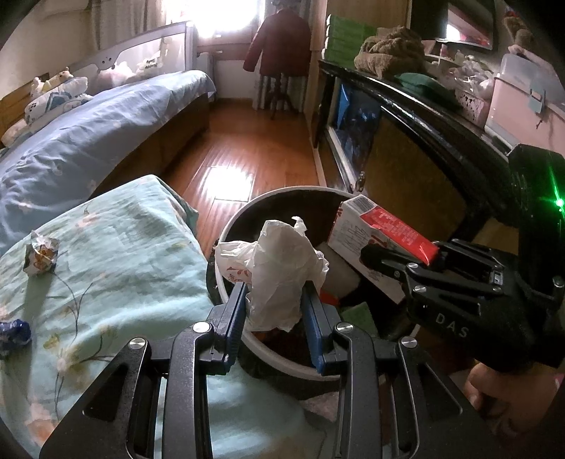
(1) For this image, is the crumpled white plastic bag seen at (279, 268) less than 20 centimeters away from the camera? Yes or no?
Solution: yes
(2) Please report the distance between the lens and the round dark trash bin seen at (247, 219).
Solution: 21.5 centimeters
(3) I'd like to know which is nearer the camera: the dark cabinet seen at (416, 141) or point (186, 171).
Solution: the dark cabinet seen at (416, 141)
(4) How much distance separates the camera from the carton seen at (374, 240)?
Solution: 14.5 centimeters
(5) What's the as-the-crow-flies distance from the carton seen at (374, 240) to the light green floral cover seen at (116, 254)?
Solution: 25.1 centimeters
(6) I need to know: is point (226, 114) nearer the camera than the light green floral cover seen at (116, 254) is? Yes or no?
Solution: no
